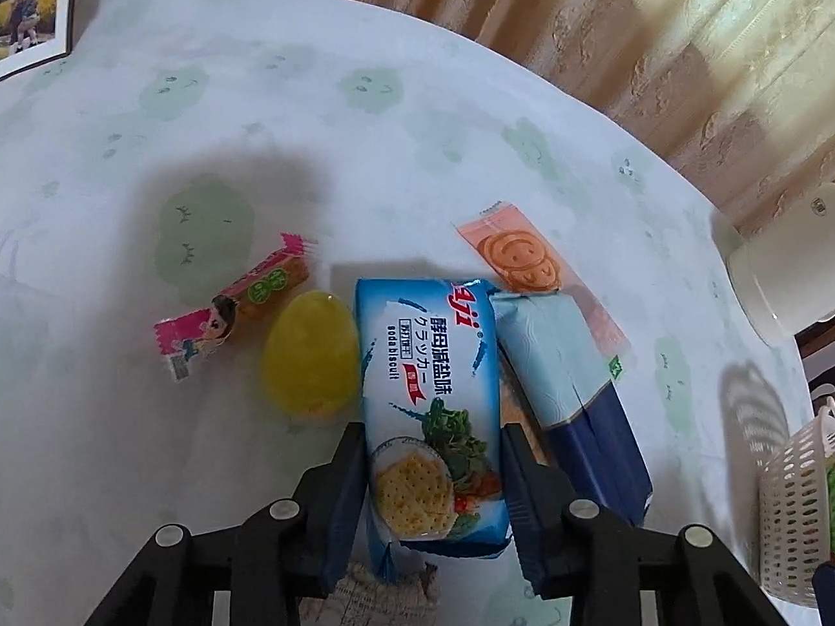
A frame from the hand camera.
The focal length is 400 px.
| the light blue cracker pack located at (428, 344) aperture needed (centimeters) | 3.9 |
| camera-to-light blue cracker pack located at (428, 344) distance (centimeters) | 12.0 |
